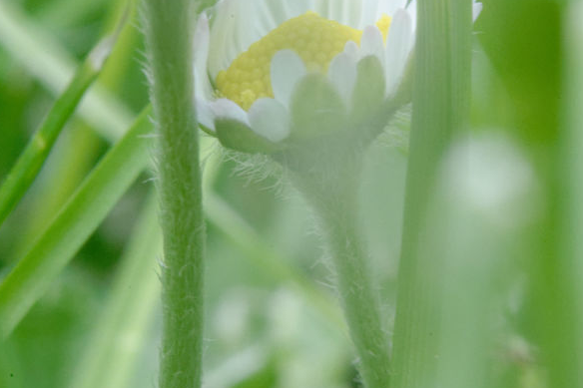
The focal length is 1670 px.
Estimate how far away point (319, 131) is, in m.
0.063
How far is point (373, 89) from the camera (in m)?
0.062
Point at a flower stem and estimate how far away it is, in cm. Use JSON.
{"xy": [173, 317], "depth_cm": 6.1}
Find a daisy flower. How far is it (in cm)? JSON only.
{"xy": [304, 49], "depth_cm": 6.4}
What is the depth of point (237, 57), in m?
0.066
